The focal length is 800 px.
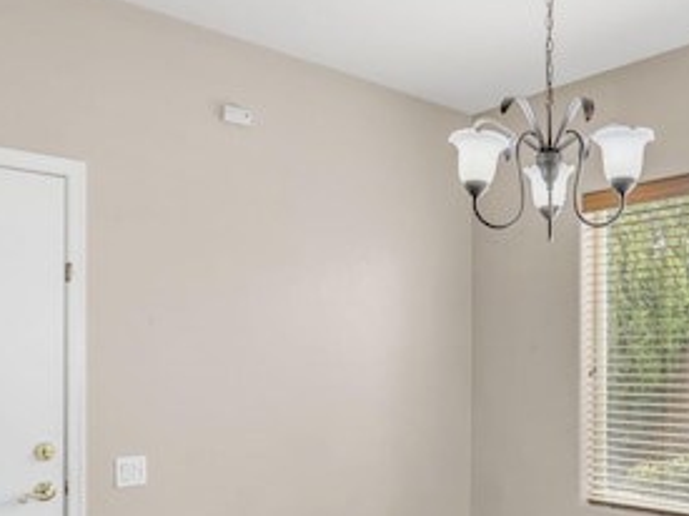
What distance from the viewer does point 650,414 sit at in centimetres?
350

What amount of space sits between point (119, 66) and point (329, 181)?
3.38ft

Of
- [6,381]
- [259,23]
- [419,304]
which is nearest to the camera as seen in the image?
[6,381]

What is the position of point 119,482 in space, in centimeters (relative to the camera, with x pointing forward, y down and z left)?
(316, 87, 85)

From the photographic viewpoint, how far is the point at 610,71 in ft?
12.4

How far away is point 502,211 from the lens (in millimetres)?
4321

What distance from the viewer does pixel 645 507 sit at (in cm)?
345

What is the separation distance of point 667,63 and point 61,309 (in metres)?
2.71

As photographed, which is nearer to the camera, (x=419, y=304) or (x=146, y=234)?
(x=146, y=234)

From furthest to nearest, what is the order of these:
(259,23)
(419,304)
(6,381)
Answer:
(419,304) → (259,23) → (6,381)

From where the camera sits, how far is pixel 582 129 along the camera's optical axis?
391 centimetres

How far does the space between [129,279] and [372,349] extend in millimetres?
1260

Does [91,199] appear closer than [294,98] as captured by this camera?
Yes

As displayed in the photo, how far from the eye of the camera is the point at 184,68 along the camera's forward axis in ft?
11.6

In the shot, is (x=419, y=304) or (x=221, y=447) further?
(x=419, y=304)

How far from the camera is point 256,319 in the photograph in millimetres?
3610

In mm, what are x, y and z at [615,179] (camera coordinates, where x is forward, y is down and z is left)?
(2137, -214, -739)

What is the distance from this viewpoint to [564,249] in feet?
12.8

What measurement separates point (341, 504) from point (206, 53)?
2.11m

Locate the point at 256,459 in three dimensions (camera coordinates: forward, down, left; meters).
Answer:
(3.54, 0.89, 0.38)

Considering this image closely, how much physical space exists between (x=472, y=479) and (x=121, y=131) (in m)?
2.48

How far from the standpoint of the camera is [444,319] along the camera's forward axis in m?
4.30

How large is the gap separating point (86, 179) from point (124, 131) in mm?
251
